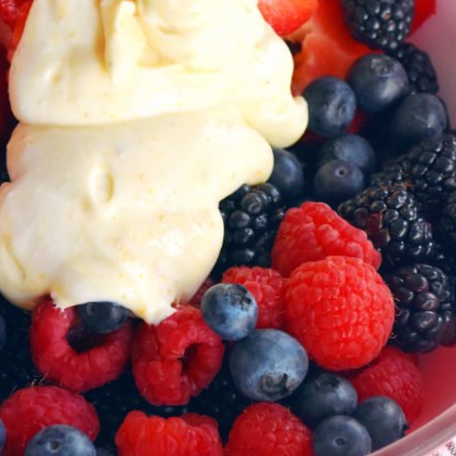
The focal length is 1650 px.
the blueberry at pixel x=268, y=365, width
Reply in plain English. Answer: 1.5 cm
Give me the direct distance from the blueberry at pixel x=268, y=365 to the blackberry at pixel x=390, y=223. Reply in plain English. Answer: About 3.9 cm apart.
